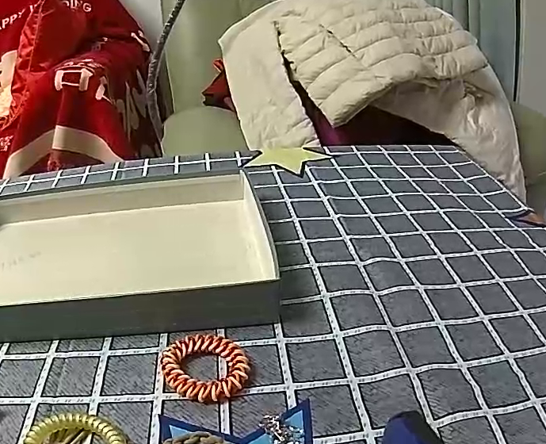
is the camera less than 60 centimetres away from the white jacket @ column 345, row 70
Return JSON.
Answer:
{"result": false}
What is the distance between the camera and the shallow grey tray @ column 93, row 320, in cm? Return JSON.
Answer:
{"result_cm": 30.8}
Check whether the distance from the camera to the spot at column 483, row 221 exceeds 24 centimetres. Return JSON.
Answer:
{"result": true}
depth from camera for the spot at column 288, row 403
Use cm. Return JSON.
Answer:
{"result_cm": 26.9}
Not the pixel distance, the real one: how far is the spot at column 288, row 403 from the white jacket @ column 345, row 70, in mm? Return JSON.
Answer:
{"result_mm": 649}
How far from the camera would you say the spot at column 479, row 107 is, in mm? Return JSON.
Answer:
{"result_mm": 917}
